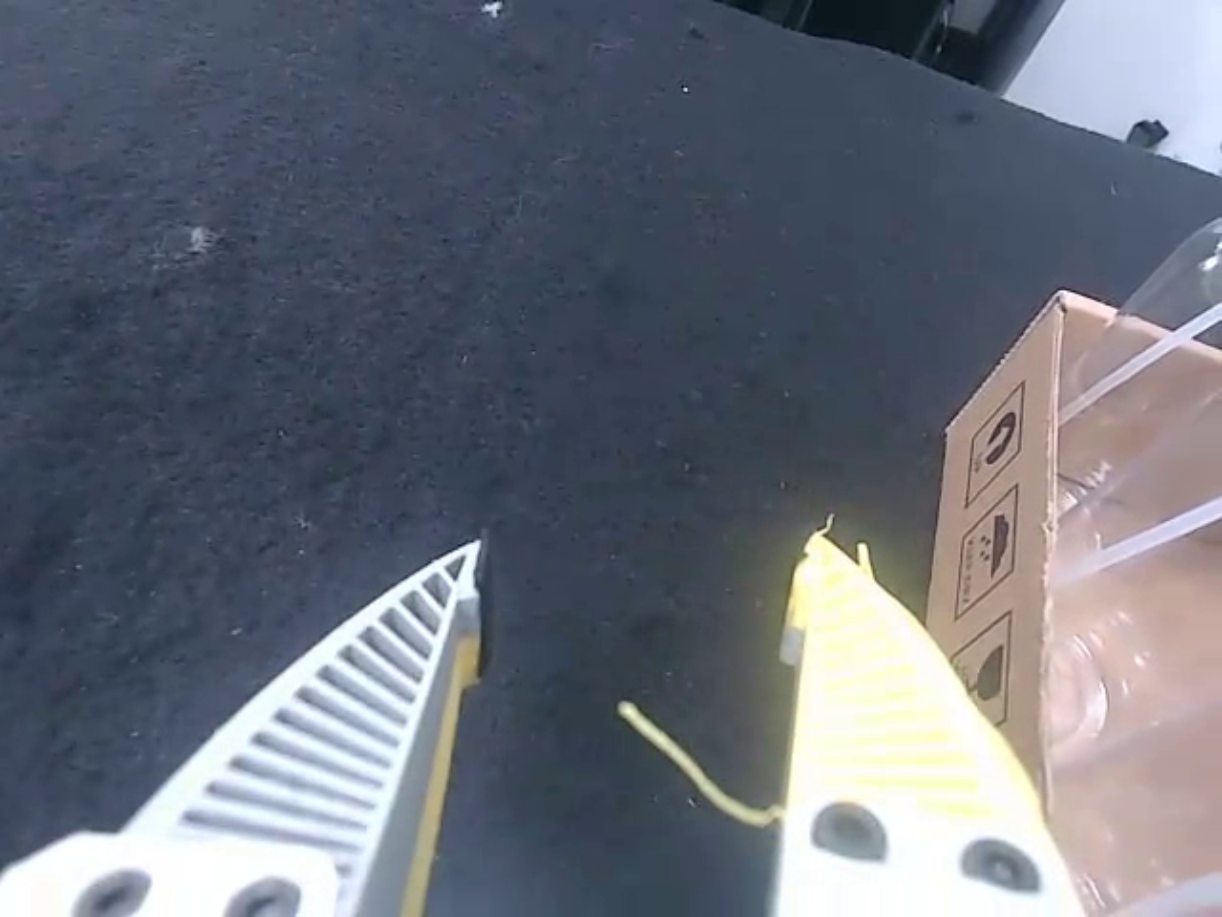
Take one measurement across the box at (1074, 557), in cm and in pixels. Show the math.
Real size ≈ 12.0 cm
Edge pixels: (1074, 295), (1074, 870)
Apparent size = 870 − 295 = 575 px
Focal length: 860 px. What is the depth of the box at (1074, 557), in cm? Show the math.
Depth = focal length × real size ÷ apparent size = 860 × 12.0 ÷ 575 = 17.9 cm
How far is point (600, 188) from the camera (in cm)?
26.4
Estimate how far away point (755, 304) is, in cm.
25.1
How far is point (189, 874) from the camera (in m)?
0.067
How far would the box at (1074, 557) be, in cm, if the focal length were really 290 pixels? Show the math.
Depth = focal length × real size ÷ apparent size = 290 × 12.0 ÷ 575 = 6.1 cm
